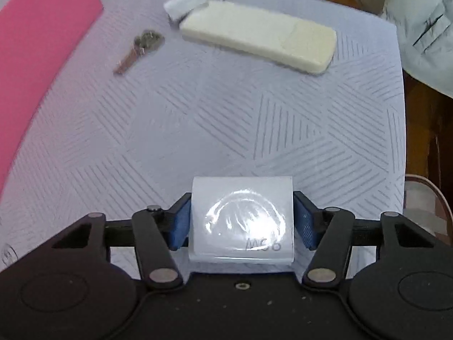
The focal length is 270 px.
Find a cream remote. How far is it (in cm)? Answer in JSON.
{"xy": [260, 35], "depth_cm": 21.5}
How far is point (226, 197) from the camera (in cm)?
12.7
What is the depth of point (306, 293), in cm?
5.2
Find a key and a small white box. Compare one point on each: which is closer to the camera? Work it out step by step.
Key: pixel (141, 49), depth ≈ 23.5 cm
Small white box: pixel (242, 216), depth ≈ 12.3 cm
Compare the depths: 12.3 < 23.5
Closer to the camera: small white box
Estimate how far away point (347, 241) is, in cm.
7.2
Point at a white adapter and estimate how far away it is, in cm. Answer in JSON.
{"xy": [186, 2], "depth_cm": 23.0}
